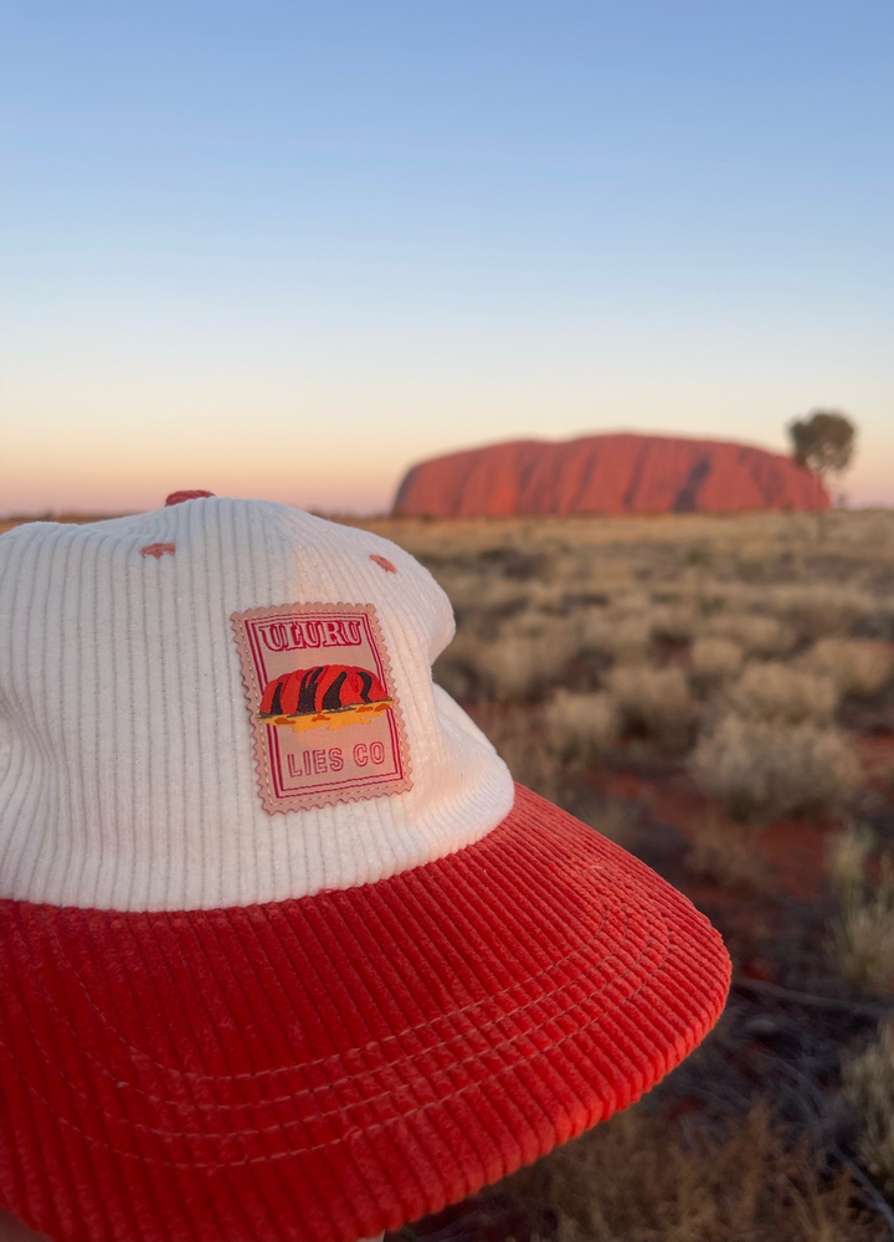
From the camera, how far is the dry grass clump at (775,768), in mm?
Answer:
3849 millimetres
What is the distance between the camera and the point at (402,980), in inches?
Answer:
32.3 inches
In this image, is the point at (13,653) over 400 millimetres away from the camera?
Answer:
yes
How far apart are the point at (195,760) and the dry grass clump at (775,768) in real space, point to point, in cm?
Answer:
343.1 centimetres
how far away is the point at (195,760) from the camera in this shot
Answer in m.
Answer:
0.867 metres
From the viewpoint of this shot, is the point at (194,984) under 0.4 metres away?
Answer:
no
